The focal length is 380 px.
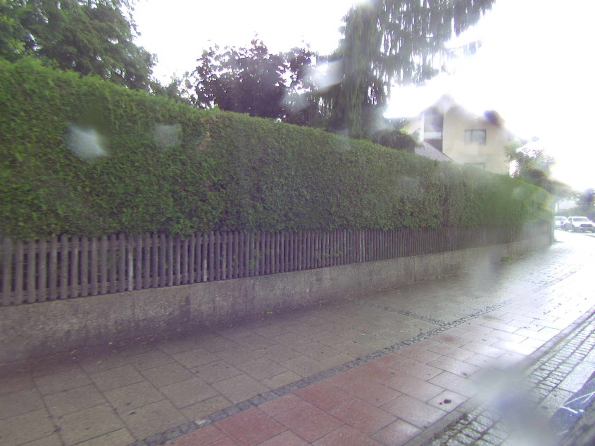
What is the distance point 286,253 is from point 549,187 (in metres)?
20.2

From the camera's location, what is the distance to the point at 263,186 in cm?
499

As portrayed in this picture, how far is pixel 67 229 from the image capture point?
11.5ft

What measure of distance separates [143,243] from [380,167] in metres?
4.46

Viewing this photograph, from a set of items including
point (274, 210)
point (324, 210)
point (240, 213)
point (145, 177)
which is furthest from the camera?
point (324, 210)

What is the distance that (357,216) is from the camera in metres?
6.55

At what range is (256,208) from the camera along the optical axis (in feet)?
16.3

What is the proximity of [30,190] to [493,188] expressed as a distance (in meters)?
11.2

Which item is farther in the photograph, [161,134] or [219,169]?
[219,169]

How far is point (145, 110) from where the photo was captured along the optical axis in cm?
397

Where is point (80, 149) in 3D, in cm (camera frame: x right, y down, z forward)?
(-204, -67, 344)

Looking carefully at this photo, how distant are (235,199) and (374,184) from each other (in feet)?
9.79

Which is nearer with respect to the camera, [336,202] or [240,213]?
[240,213]

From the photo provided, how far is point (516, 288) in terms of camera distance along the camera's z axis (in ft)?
25.1

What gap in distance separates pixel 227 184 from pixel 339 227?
2306mm

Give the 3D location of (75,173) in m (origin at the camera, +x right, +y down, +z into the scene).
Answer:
(-2.07, -0.44, 3.40)

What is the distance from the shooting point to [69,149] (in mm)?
3366

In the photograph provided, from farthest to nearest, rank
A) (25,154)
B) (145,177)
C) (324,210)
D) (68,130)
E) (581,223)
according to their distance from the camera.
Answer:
(581,223) → (324,210) → (145,177) → (68,130) → (25,154)

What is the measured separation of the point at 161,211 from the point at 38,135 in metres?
1.31

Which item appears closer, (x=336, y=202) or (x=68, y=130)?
(x=68, y=130)

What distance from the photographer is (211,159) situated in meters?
4.41

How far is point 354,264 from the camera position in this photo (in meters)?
6.53

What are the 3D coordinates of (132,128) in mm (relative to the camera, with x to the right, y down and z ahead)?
(-1695, -936, 3804)
